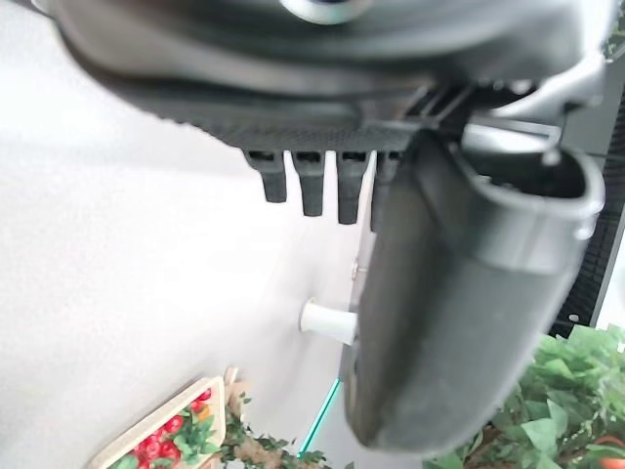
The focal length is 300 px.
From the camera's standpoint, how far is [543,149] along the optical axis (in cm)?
6.1

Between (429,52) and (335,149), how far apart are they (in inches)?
1.65

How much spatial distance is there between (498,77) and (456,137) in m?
0.014

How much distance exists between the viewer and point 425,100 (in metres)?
0.058

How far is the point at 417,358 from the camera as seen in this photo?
6.4 cm

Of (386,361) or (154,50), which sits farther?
(386,361)

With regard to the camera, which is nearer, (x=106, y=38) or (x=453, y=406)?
(x=106, y=38)

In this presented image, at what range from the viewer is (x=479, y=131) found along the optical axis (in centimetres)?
6.4

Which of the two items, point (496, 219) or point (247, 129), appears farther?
point (247, 129)

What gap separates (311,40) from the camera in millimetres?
45

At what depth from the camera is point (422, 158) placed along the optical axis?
0.060m

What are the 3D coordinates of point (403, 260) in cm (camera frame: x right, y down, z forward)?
(1.7, 0.4, 6.2)

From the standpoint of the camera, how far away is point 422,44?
45 millimetres

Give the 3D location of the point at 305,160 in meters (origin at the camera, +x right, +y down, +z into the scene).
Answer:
(-0.009, -0.040, 0.143)

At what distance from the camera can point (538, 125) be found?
0.062m

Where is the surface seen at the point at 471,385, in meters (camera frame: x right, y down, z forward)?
(0.032, 0.031, 0.063)

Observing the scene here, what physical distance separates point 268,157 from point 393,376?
10.1cm

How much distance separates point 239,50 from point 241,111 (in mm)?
13

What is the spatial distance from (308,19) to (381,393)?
0.256 feet

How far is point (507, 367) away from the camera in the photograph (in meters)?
0.061
